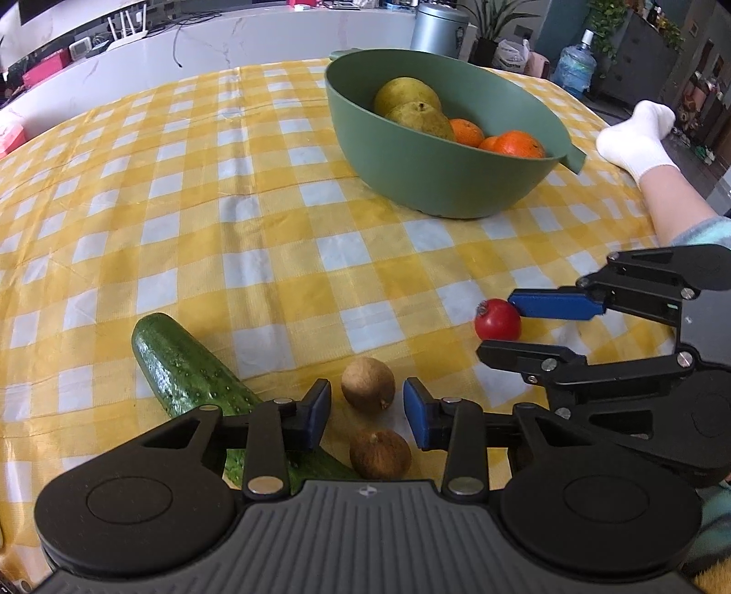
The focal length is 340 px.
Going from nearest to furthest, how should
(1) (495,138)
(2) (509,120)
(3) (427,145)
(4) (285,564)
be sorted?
1. (4) (285,564)
2. (3) (427,145)
3. (1) (495,138)
4. (2) (509,120)

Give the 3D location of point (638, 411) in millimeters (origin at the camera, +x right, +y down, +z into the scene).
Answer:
(96, 37, 88)

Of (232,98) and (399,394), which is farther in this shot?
(232,98)

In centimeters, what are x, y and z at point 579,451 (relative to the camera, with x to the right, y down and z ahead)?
(4.9, 3.4, 6.3)

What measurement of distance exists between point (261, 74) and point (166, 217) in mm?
291

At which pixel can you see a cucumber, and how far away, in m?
(182,370), 0.132 m

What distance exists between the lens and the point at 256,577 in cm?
3.7

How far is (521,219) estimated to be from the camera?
0.864 ft

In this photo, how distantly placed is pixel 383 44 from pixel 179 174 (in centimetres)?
165.6

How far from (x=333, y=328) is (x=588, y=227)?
0.267 metres

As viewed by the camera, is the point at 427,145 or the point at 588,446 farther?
the point at 427,145

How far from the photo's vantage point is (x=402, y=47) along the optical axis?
1.392 m

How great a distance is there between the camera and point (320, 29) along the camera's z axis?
1.195m

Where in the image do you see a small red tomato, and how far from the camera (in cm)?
(498, 319), 17.6 cm

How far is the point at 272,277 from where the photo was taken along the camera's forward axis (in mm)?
202

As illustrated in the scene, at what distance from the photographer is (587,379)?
0.112 meters

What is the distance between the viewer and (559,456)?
0.063 m

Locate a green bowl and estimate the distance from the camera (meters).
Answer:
(438, 182), 0.198 meters

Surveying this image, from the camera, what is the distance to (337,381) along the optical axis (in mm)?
174

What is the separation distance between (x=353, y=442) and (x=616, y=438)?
109 mm
